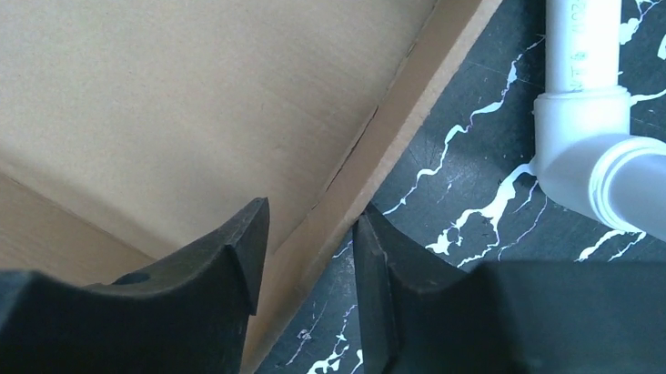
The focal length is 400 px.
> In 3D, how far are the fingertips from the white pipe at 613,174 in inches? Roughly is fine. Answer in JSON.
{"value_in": 4}
